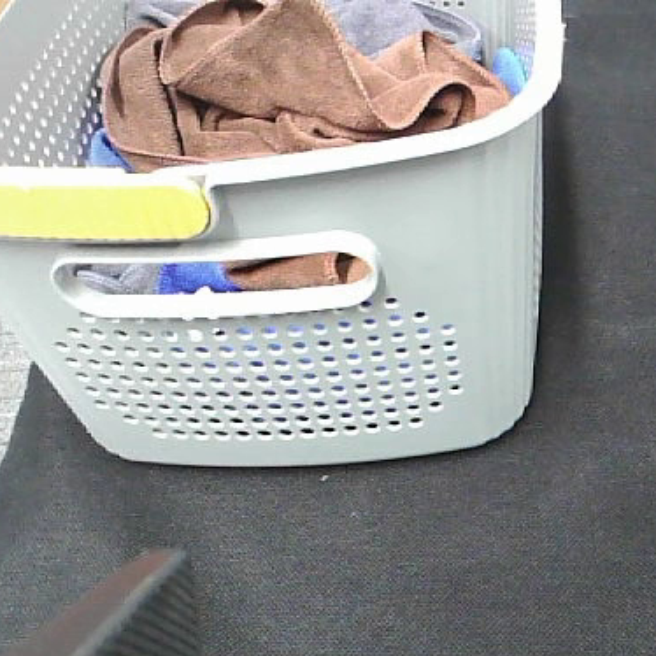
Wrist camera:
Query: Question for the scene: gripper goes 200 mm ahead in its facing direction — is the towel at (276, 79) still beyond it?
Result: Yes.
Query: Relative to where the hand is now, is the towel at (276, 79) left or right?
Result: Left.
